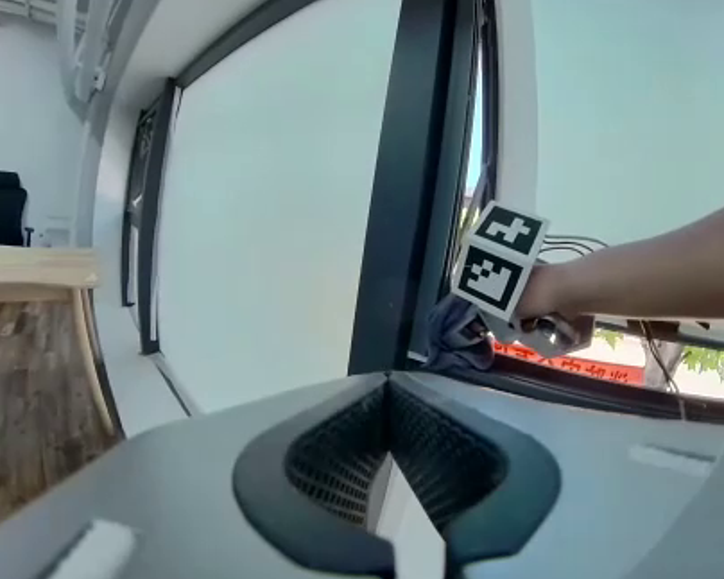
### Let me know the depth of the cloth at column 457, row 325.
31.1 cm

### am i right that the point at column 198, row 198 is further from camera than the point at column 169, row 325
Yes or no?
no

### Has the point at column 474, row 196 got more than 30 cm of space between it and the camera? Yes or no?
yes

